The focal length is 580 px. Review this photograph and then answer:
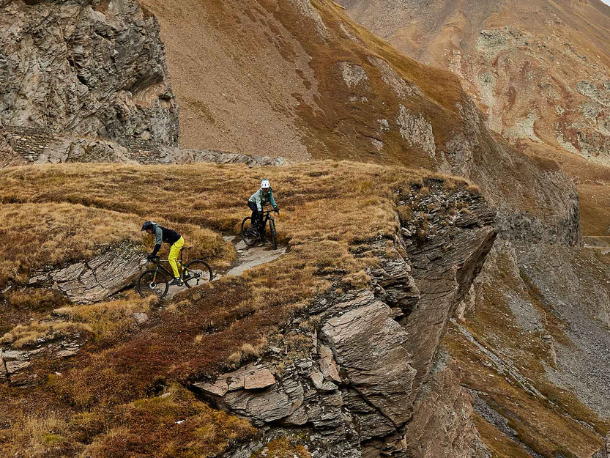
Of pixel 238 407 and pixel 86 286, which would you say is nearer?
pixel 238 407

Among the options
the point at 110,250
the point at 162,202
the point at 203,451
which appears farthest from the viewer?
the point at 162,202

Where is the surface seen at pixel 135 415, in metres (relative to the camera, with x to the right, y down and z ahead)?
(-3.80, 4.16, 13.02)

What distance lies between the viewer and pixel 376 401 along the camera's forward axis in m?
17.7

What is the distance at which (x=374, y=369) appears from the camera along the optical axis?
56.6 ft

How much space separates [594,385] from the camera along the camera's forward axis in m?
57.5

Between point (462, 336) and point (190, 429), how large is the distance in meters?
41.1

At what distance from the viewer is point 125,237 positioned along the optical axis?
1971cm

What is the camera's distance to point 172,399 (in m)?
13.7

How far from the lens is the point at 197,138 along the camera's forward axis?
71.6 metres

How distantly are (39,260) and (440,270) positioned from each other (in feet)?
49.7

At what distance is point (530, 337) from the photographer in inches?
2345

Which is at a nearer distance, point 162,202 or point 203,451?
point 203,451

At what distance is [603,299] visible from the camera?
76.5 metres

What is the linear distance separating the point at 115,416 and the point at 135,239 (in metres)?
7.97

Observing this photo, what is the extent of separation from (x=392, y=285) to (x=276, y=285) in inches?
167

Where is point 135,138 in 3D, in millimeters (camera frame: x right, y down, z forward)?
(-13962, -7502, 48110)

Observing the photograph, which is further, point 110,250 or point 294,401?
point 110,250

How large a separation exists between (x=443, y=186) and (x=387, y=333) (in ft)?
33.0

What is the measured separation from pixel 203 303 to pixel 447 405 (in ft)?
48.1

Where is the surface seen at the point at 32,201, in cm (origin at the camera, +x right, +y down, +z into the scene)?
(-1142, -113, 2443)

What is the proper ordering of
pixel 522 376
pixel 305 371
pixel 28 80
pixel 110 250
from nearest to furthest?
pixel 305 371 → pixel 110 250 → pixel 28 80 → pixel 522 376

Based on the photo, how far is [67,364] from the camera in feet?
47.9
